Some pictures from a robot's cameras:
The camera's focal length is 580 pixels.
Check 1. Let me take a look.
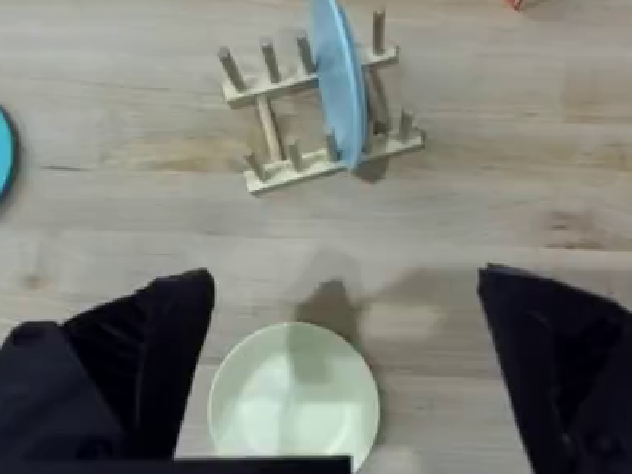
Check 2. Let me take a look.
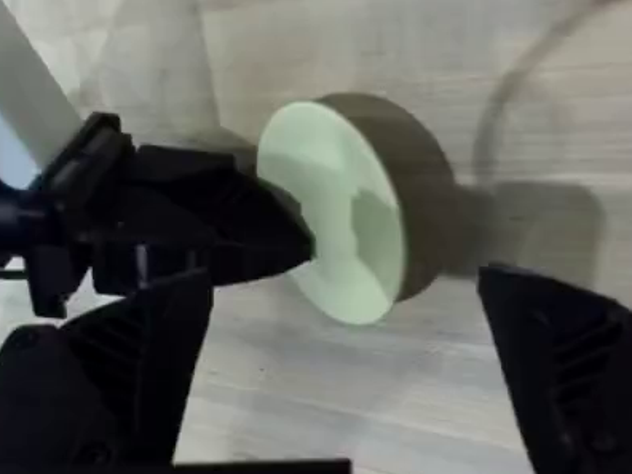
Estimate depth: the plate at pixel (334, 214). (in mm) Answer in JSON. {"value_mm": 285}
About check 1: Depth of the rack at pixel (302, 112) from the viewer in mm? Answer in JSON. {"value_mm": 427}
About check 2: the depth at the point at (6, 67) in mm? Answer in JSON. {"value_mm": 253}
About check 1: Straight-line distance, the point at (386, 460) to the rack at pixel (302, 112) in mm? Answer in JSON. {"value_mm": 250}
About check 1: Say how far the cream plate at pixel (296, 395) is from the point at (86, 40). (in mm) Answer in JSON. {"value_mm": 307}
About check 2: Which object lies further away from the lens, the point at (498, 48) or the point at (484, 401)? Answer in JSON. {"value": "point at (484, 401)"}
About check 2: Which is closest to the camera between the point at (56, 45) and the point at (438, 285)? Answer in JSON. {"value": "point at (438, 285)"}
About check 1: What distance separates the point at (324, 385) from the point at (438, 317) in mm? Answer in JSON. {"value_mm": 90}
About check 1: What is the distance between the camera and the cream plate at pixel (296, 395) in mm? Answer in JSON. {"value_mm": 394}
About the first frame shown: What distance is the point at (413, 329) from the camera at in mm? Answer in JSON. {"value_mm": 398}
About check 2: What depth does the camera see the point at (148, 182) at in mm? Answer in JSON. {"value_mm": 289}
